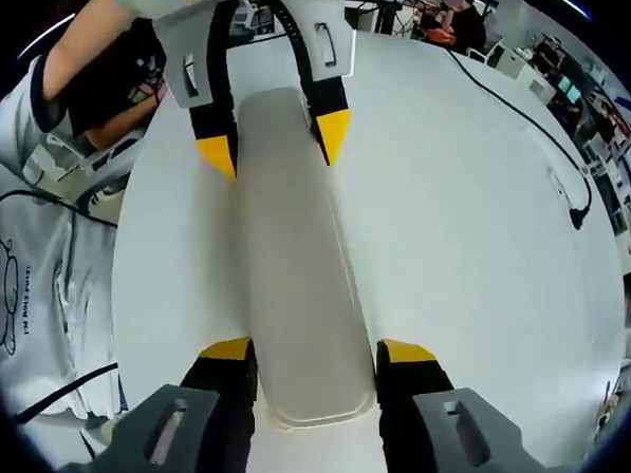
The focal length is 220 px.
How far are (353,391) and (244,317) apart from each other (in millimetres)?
76

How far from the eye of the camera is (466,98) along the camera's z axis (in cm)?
24.2

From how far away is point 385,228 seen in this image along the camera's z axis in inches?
5.85

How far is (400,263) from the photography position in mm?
139

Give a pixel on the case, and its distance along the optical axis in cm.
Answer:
(300,284), 10.3 cm

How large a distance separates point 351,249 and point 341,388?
0.279 feet

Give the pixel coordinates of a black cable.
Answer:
[508, 103]

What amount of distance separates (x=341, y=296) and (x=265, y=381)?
0.06m

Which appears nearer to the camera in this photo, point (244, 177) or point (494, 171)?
point (244, 177)

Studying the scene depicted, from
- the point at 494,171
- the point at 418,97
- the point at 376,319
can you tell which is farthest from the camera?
the point at 418,97

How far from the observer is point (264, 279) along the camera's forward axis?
0.10 m

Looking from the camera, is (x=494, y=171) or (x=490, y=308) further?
(x=494, y=171)

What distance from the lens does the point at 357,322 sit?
98mm

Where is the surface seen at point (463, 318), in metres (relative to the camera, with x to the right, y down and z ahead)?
(0.104, 0.057, 0.124)

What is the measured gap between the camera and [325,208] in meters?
0.12

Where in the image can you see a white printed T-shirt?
(25, 273)

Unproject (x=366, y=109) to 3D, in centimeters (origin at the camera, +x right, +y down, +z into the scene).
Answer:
(5.2, -13.4, 20.2)

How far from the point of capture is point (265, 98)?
0.485 ft

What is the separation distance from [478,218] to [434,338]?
0.363 feet

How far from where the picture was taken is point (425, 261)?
0.460 feet
